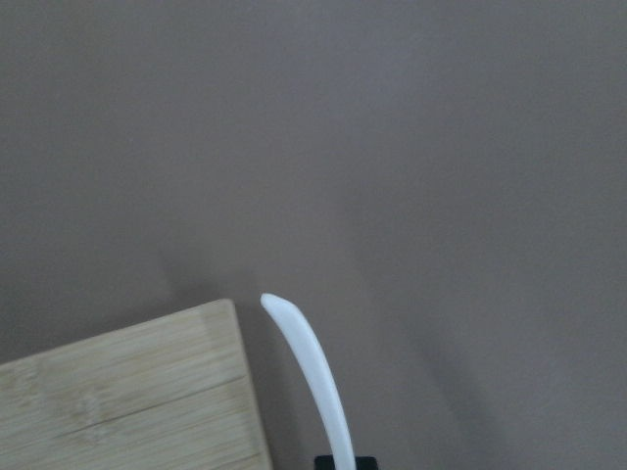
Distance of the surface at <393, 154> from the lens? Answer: Approx. 22.9cm
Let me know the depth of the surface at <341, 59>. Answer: Approx. 23.5cm
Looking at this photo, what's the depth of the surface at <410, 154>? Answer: Approx. 22.9cm
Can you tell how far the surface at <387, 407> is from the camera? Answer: Approx. 20.7cm
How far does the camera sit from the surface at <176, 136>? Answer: Approx. 22.2cm
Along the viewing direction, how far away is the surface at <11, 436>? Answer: Approx. 18.0cm
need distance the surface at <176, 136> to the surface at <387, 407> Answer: Approx. 16.2cm
